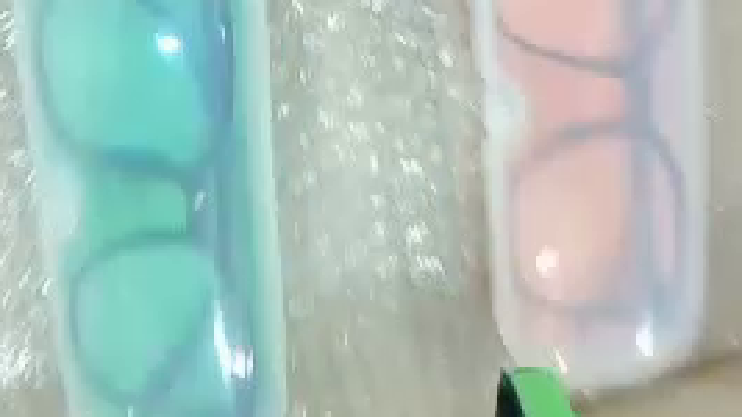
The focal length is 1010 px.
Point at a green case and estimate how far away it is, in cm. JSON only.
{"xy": [148, 182], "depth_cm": 24.7}
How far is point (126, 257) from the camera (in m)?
0.252
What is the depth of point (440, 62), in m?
0.272
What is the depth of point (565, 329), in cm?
27.4
